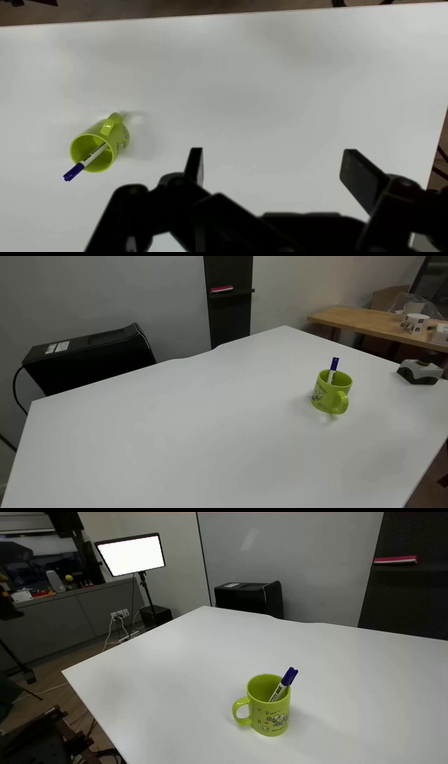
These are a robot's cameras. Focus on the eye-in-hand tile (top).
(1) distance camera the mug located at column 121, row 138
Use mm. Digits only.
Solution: 548
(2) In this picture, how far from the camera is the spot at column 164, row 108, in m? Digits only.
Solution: 0.572
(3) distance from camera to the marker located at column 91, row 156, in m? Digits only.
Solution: 0.524
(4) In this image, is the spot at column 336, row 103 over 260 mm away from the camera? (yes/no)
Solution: yes
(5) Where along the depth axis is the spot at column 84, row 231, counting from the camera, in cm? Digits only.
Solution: 69.1
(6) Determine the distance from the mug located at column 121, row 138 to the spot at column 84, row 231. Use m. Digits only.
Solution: 0.333
